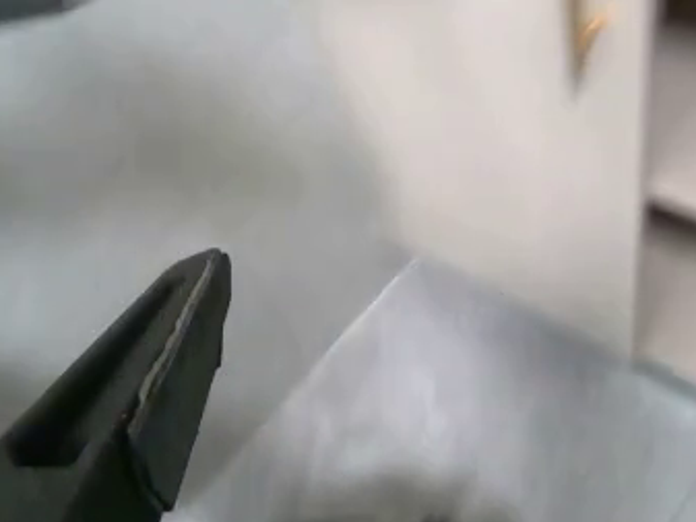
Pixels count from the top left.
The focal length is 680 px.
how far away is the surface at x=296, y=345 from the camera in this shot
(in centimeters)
101.7
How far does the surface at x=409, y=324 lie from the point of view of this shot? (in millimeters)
1090
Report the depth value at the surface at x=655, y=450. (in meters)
0.830
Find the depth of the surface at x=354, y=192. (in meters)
0.933
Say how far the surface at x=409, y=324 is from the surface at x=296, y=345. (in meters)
0.191
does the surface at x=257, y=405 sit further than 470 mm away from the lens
yes
